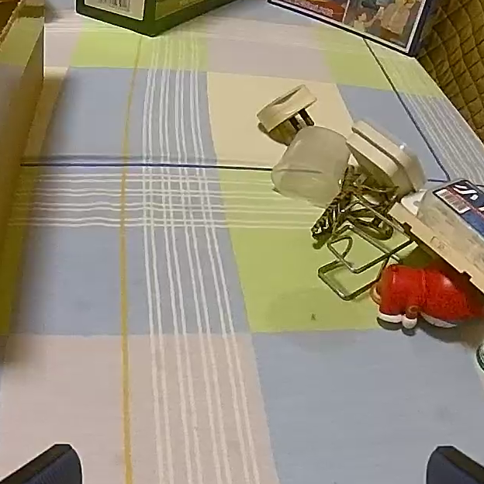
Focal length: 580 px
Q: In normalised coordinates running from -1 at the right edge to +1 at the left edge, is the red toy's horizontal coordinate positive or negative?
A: negative
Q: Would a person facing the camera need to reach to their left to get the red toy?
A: yes
